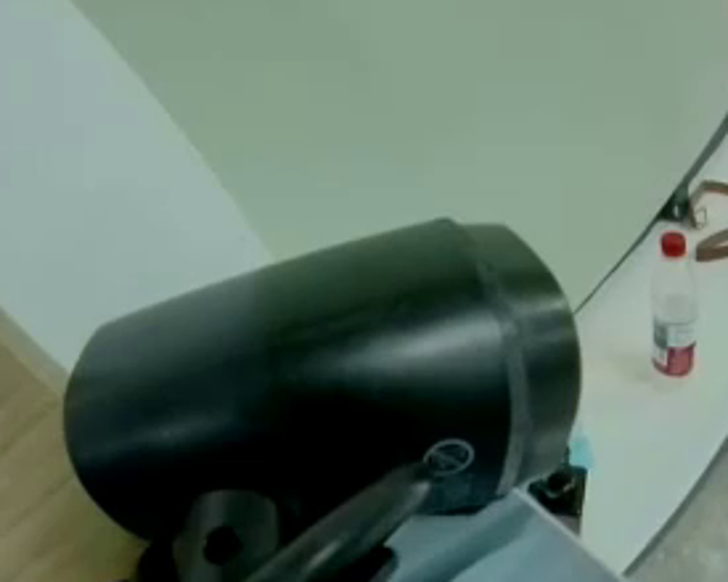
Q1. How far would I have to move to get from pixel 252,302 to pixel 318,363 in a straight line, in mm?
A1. 23

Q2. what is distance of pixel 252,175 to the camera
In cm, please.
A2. 30.3

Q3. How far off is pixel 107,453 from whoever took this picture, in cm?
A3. 7.7

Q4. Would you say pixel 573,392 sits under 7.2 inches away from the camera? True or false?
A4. True.

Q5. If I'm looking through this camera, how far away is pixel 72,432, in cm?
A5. 7.7

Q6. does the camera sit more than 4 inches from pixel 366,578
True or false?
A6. False.

